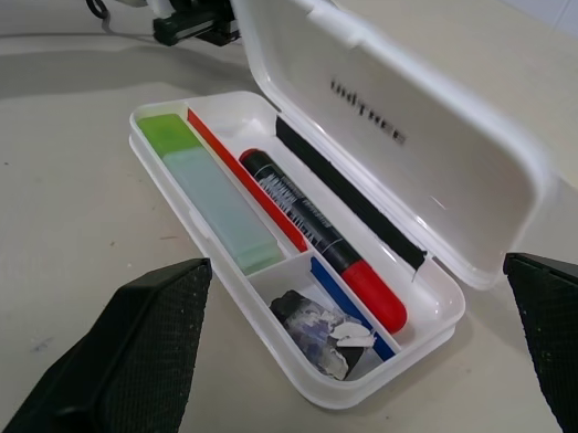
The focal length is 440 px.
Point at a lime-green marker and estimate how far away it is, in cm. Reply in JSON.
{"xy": [245, 236], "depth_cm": 21.1}
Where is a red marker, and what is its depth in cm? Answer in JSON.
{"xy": [334, 247], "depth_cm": 21.7}
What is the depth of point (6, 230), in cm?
20.6
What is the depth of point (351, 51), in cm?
19.3
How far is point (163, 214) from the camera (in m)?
0.230
